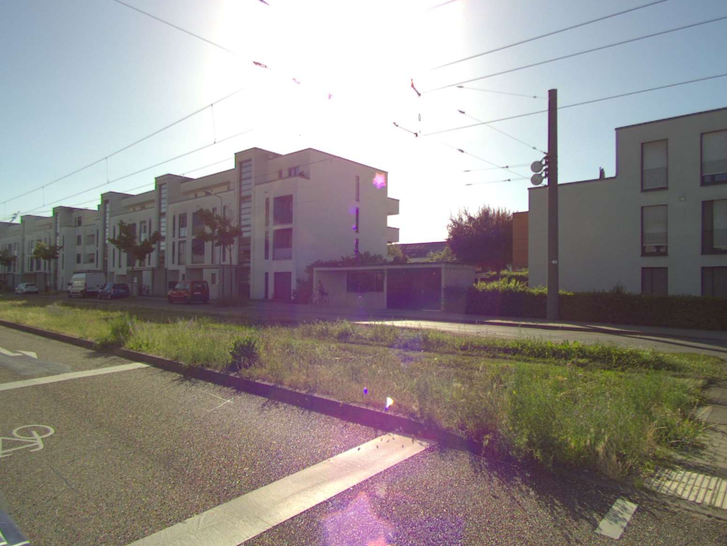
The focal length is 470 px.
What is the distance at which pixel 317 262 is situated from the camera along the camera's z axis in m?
35.3

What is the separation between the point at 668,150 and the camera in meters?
21.5

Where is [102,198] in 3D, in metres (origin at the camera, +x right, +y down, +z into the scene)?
(-35.25, -9.77, 62.49)

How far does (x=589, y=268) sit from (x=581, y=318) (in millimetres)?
4452

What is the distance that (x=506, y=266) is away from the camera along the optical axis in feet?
101

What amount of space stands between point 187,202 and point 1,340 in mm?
38996

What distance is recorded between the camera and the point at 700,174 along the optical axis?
2081 cm

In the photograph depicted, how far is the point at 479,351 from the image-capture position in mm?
9792

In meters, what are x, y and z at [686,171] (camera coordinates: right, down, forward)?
(14.32, -4.36, 21.07)

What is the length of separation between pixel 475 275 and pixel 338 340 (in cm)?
1649

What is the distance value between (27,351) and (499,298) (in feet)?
60.9

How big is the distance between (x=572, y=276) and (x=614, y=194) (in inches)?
171

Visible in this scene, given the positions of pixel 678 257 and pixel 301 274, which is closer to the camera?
pixel 678 257

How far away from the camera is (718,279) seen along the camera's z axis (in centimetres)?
2043

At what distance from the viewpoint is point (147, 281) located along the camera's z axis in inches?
2123

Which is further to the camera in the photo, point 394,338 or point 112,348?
point 394,338

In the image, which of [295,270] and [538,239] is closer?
[538,239]

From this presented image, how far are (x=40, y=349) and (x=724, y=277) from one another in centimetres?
2468

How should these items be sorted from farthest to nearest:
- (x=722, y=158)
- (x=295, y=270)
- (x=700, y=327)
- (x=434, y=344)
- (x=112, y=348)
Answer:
(x=295, y=270)
(x=722, y=158)
(x=700, y=327)
(x=434, y=344)
(x=112, y=348)

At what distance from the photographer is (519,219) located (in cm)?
2721

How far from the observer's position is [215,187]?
47.8 metres

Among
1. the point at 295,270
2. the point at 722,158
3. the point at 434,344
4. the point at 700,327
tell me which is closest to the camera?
the point at 434,344

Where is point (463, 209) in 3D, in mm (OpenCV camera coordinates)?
(6925, -4322, 32754)
